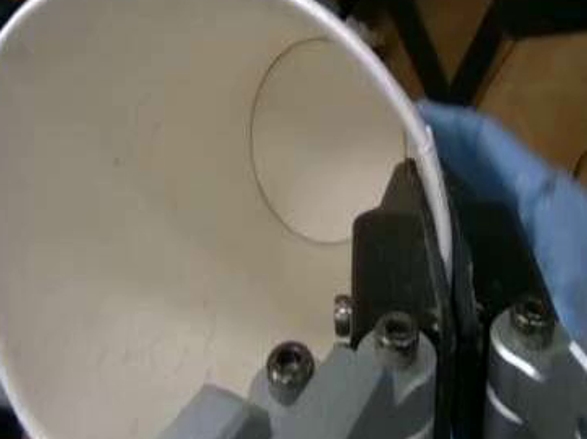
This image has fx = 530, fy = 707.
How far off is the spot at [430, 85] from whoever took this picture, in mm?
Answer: 1398 millimeters.
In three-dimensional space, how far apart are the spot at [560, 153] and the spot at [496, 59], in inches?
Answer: 17.2 inches.
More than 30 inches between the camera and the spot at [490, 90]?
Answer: Yep.
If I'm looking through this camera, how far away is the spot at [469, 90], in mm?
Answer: 1498 millimeters.
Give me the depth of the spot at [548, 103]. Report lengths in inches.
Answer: 51.9 inches.
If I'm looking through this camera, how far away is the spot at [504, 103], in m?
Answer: 1.430 meters.
